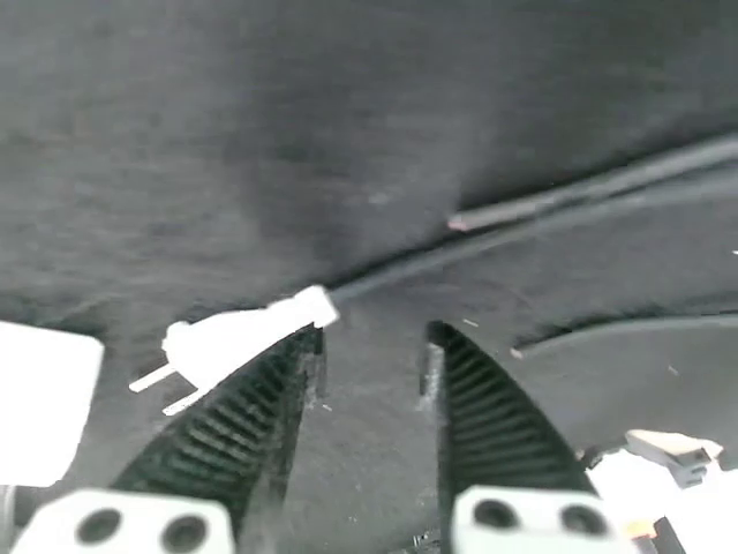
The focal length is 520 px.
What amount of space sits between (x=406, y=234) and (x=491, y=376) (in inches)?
1.52

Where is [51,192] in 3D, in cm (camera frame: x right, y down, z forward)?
(-6.1, -1.5, 10.4)

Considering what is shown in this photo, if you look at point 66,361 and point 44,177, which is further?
point 66,361

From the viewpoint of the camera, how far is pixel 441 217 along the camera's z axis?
0.12m

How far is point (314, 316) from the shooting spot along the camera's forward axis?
0.463 feet

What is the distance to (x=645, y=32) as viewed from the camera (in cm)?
9.9

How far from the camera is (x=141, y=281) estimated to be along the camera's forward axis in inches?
4.85

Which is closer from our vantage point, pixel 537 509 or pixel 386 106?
pixel 537 509

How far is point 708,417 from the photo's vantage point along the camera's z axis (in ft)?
0.74

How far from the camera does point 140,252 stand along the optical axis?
11.7cm

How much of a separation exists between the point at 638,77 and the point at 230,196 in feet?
0.28

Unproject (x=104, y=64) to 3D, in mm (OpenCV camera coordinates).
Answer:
(-43, -34, 88)

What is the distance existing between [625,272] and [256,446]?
4.43 inches

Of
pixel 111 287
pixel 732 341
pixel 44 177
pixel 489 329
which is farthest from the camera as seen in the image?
pixel 732 341

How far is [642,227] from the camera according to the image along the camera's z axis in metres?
0.14

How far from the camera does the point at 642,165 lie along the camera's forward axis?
0.12m

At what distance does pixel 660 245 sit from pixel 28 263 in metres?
0.16

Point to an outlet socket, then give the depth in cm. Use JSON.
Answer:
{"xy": [40, 399], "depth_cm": 12.7}
